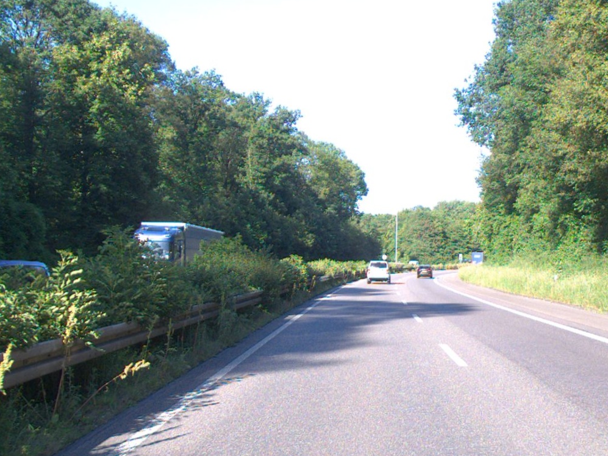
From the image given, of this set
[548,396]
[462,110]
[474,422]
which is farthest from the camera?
[462,110]

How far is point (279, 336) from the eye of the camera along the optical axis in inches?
837

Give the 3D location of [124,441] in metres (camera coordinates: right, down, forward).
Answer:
(-1.55, 1.77, 8.66)

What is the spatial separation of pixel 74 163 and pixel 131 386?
6497cm

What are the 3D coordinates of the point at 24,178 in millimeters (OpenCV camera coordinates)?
(-18661, -3138, 68112)

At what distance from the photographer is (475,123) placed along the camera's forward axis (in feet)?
257

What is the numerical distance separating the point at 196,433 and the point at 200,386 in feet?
11.1

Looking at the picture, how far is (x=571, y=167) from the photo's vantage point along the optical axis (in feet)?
160

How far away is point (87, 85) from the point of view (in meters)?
71.8

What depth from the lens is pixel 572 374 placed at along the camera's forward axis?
13.7m

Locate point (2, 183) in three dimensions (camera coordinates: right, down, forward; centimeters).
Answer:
(-1560, -221, 5287)

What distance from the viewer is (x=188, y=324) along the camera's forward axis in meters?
15.6

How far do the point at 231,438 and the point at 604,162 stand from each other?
33254 mm

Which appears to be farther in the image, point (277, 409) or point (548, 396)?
point (548, 396)

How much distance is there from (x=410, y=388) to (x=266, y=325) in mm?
12587

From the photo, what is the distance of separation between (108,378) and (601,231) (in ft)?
138

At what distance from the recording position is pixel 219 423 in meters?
9.53

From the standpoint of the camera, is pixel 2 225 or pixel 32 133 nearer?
pixel 2 225

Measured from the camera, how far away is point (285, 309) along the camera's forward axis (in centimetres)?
3108

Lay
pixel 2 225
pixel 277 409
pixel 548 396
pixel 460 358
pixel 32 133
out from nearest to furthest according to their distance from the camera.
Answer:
pixel 277 409 → pixel 548 396 → pixel 460 358 → pixel 2 225 → pixel 32 133

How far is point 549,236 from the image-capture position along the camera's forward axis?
213ft

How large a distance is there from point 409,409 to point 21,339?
4117 mm

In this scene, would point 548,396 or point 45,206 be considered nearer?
point 548,396
